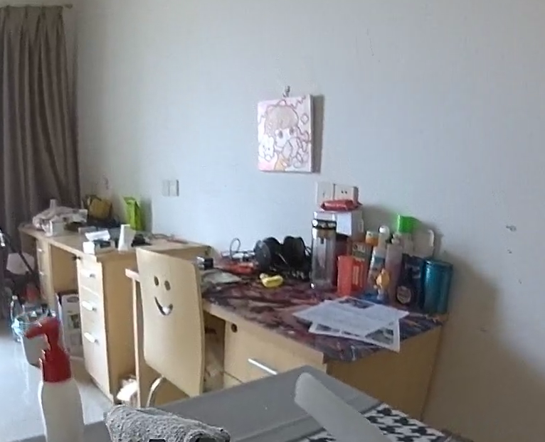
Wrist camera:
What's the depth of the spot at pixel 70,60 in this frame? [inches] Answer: About 137.8 inches.
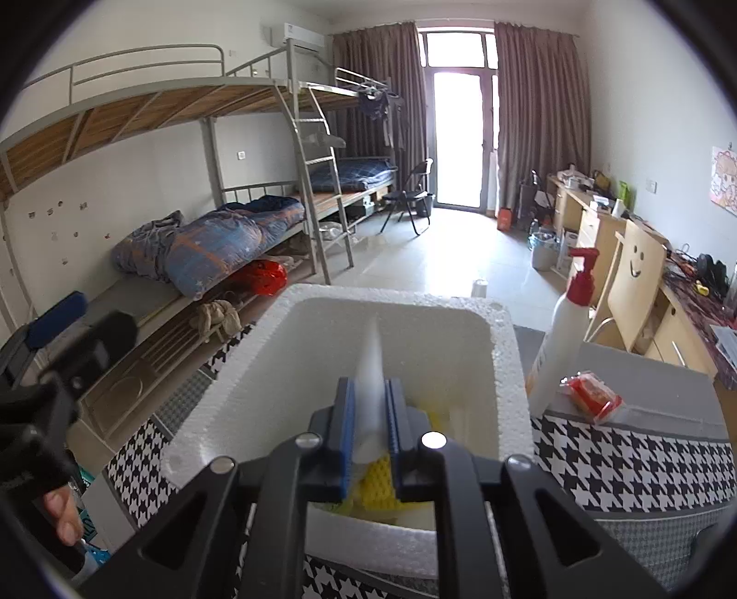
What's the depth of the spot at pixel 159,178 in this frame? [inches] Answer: About 61.1 inches.
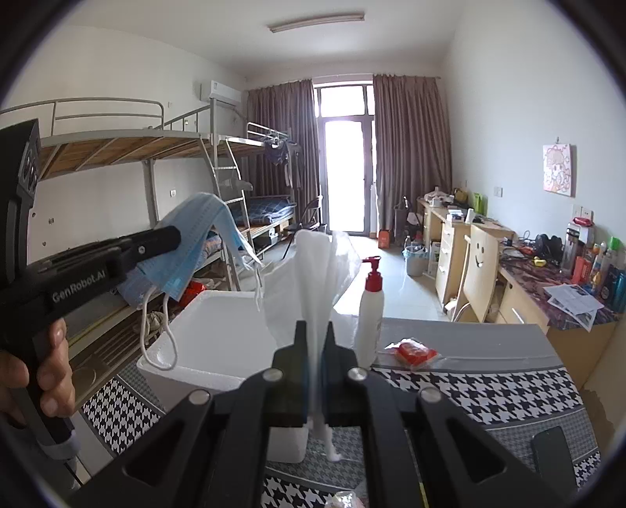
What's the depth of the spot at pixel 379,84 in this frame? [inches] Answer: About 111.4 inches.
